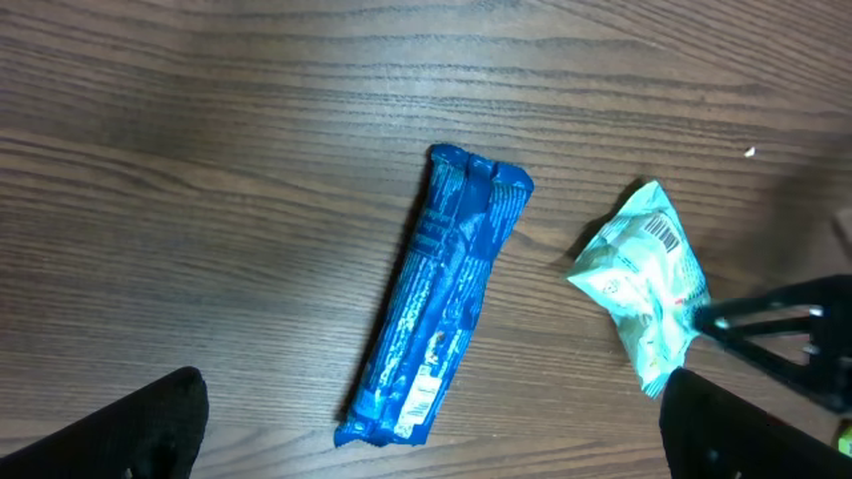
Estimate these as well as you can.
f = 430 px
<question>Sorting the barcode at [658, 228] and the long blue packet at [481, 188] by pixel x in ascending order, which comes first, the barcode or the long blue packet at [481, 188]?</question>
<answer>the long blue packet</answer>
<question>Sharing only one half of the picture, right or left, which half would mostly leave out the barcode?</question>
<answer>left</answer>
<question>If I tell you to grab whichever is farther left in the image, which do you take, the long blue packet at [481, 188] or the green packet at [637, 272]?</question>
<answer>the long blue packet</answer>
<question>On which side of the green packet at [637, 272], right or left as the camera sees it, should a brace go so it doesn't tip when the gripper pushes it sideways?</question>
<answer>right</answer>
